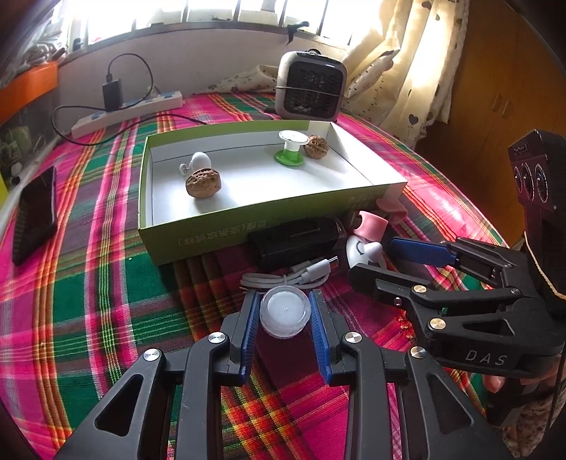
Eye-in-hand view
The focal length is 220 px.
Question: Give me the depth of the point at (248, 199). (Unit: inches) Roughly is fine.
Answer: approx. 7 in

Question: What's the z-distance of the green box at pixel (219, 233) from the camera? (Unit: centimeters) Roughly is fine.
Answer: approx. 13 cm

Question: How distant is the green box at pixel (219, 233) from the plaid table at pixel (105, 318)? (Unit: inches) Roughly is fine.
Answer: approx. 4 in

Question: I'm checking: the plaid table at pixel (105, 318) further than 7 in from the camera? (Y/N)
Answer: N

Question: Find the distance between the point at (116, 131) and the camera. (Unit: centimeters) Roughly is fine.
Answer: approx. 26 cm

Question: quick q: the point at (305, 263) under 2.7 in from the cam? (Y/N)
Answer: N

